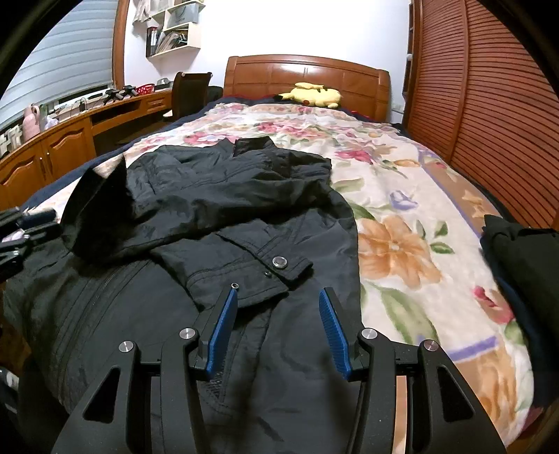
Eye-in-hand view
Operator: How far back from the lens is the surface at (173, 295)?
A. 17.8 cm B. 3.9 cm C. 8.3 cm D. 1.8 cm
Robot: A
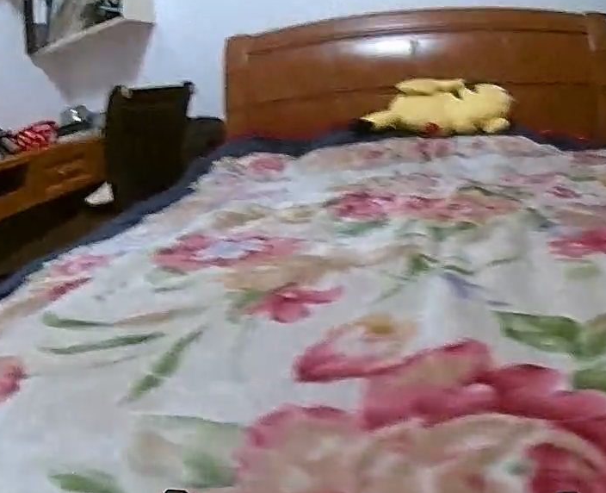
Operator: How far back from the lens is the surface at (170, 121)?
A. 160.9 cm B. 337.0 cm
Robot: A
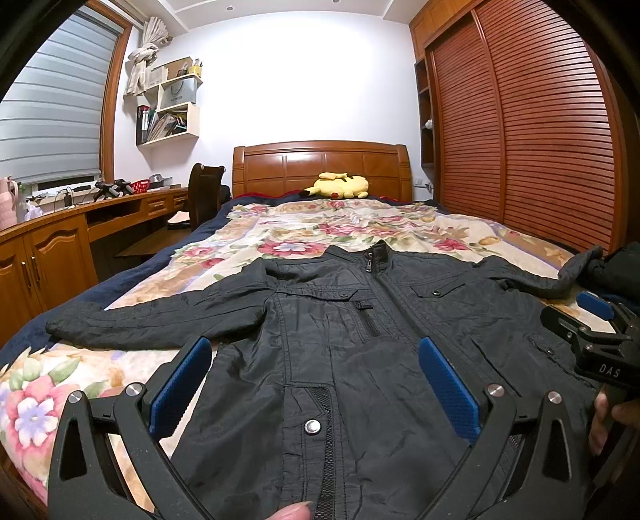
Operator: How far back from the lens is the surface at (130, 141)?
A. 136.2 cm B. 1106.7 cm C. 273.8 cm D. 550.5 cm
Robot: A
